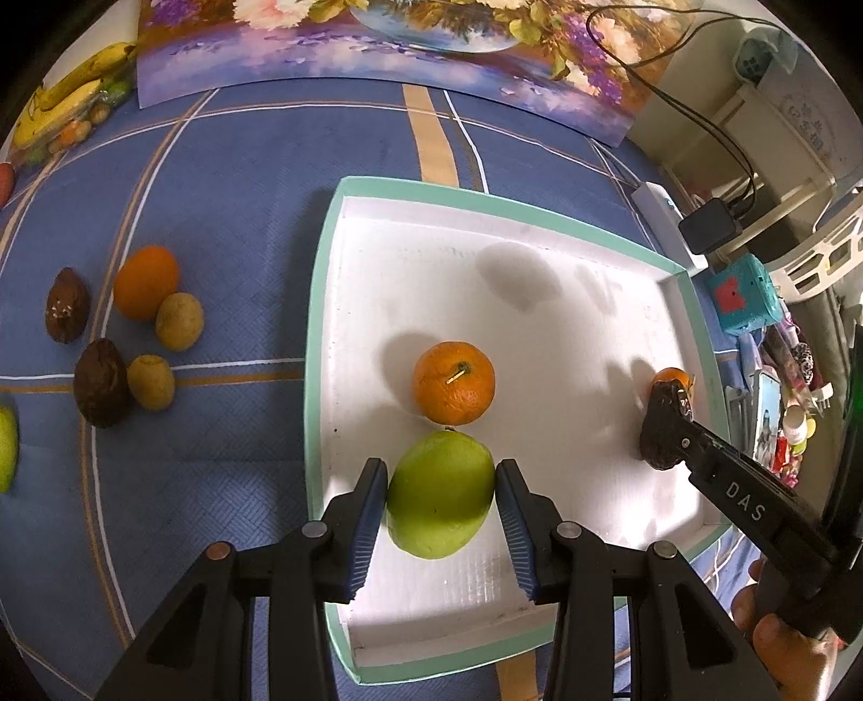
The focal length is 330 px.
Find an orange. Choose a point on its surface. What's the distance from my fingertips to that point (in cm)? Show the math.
Where the fingertips would meet: pixel (435, 465), depth ≈ 13.1 cm
Orange: pixel (453, 376), depth ≈ 12.9 cm
Forward = object depth - fingertip depth = 12.9 - 13.1 = -0.2 cm
Right of the fingertips ≈ 0.7 cm
Down from the fingertips ≈ -3.6 cm
Straight-line distance = √(forward² + right² + down²) = √((-0.2)² + 0.7² + (-3.6)²) = 3.7 cm
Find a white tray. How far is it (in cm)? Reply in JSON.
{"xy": [576, 313], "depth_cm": 20.0}
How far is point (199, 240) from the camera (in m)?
0.138
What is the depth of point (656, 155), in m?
0.402
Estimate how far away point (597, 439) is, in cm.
17.8
